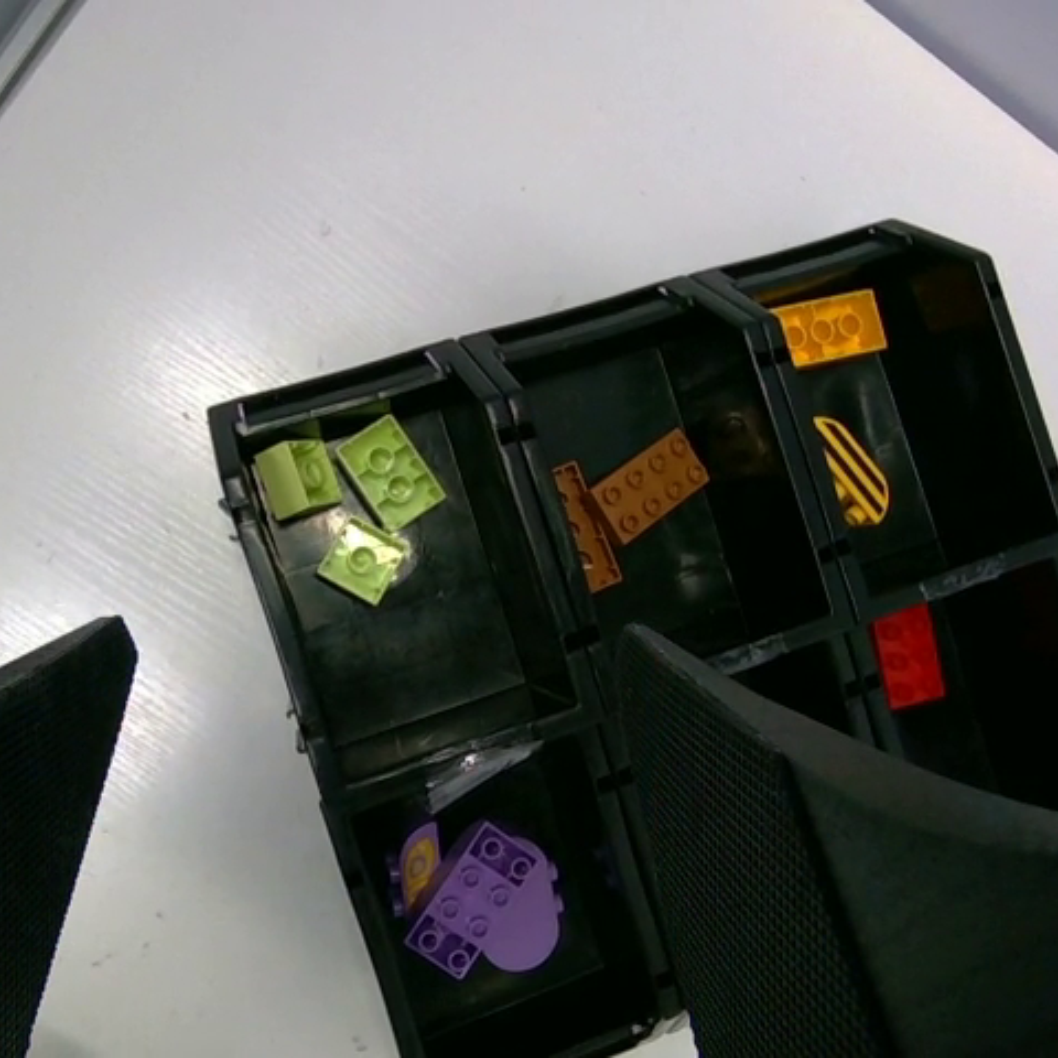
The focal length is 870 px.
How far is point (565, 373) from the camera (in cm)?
43.9
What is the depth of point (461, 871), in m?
0.38
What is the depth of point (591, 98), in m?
0.45
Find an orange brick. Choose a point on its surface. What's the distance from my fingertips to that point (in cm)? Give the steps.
Where the fingertips would meet: pixel (370, 637), depth ≈ 14.9 cm
Orange brick: pixel (644, 490), depth ≈ 42.6 cm
Forward = object depth - fingertip depth = 42.6 - 14.9 = 27.7 cm
Right of the fingertips ≈ 12.4 cm
Down from the fingertips ≈ -3.9 cm
Straight-line distance = √(forward² + right² + down²) = √(27.7² + 12.4² + (-3.9)²) = 30.6 cm
